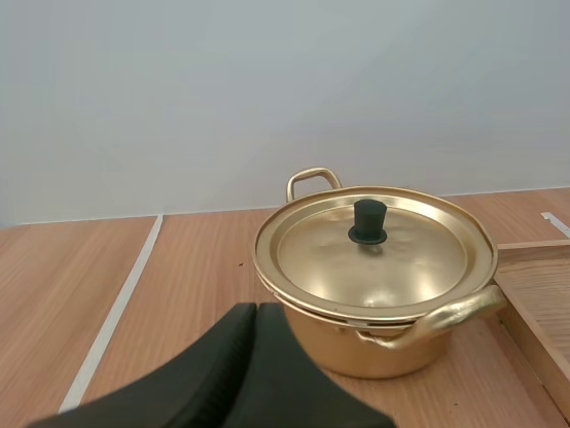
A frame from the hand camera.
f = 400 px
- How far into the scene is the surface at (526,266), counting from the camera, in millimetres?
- That's 350 millimetres.
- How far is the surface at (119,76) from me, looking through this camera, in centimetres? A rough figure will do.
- It's about 42 centimetres away.
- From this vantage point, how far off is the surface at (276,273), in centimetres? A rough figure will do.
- It's roughly 27 centimetres from the lens.
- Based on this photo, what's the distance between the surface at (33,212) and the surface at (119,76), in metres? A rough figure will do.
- Straight line: 0.21 metres.
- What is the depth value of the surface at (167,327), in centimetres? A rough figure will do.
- I'd say 33 centimetres.
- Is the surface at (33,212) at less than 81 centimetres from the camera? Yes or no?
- yes
